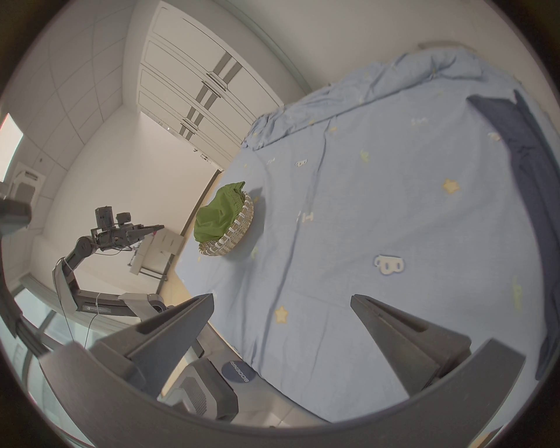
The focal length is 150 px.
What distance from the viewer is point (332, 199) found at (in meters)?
0.354

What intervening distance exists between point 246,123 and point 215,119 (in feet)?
1.295

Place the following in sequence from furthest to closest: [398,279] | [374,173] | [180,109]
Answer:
[180,109], [374,173], [398,279]

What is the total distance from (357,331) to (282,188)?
0.452m

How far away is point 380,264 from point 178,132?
2.625 meters

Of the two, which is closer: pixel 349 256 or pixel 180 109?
pixel 349 256

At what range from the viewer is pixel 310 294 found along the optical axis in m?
0.277

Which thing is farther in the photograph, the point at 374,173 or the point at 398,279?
the point at 374,173

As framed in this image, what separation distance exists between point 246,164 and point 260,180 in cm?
33.9

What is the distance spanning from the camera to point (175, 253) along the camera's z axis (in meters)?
2.670

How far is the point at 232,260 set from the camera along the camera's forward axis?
49.7 cm

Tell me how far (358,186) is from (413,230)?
158 mm

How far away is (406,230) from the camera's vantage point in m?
0.214

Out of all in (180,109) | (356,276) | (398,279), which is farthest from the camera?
(180,109)

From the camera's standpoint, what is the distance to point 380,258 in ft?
0.740

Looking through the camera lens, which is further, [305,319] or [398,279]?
[305,319]

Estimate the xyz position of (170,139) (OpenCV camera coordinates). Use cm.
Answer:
(-216.9, -168.0, 233.8)

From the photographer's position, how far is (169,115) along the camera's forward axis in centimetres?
142.7

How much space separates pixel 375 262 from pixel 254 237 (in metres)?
0.353

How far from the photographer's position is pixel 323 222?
342 mm

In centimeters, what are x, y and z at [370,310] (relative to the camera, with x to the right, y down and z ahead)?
(5.0, 4.7, 6.6)

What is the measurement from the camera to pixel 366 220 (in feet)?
0.905

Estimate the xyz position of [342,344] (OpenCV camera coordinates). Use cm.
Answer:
(10.4, 19.7, 19.3)
